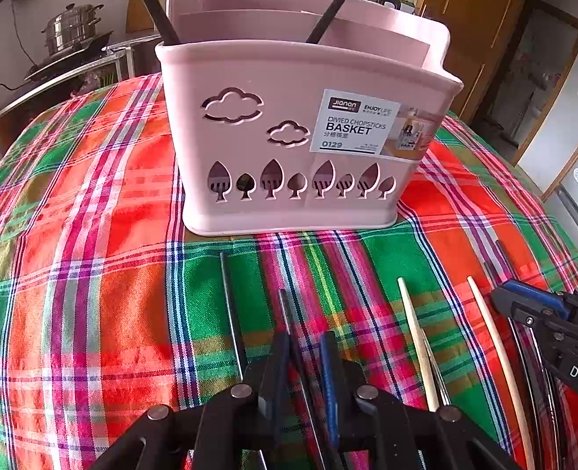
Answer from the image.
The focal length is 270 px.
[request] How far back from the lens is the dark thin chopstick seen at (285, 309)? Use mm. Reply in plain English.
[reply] The dark thin chopstick seen at (285, 309) is at a depth of 132 millimeters.
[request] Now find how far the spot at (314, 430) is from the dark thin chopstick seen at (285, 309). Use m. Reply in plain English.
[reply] distance from the dark thin chopstick seen at (285, 309) to the spot at (314, 430) is roughly 0.061 meters
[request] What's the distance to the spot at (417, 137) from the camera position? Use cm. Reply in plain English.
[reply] The spot at (417, 137) sits 12.8 centimeters from the camera.
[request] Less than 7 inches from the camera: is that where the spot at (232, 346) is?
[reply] Yes
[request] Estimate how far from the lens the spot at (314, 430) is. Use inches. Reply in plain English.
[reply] In camera coordinates, the spot at (314, 430) has a depth of 3.8 inches.
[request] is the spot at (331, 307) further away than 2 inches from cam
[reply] Yes
